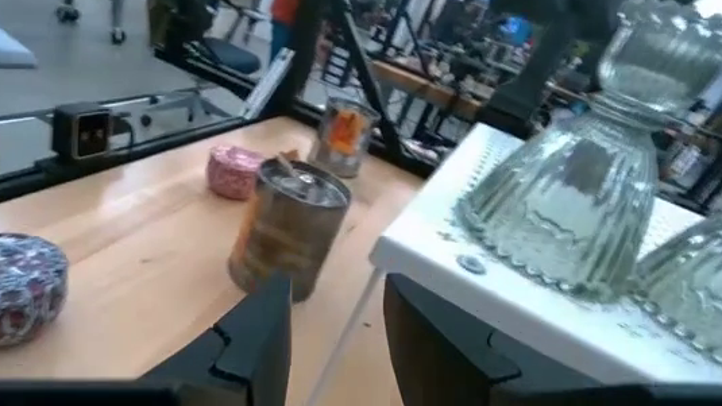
Q: Measure the gap from the fingertips to the tin seen at (298, 205). Tell me briefly.
A: approx 195 millimeters
